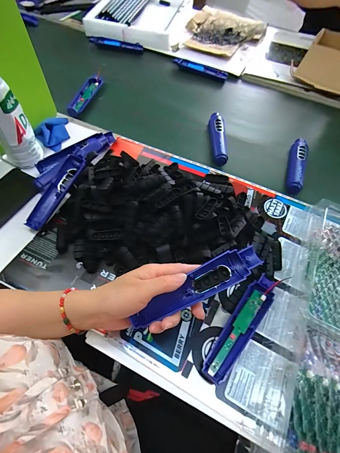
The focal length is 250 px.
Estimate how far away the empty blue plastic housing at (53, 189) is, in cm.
45.4
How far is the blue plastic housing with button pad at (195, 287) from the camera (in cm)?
30.8
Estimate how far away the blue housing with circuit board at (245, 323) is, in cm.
35.6
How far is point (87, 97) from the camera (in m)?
0.627
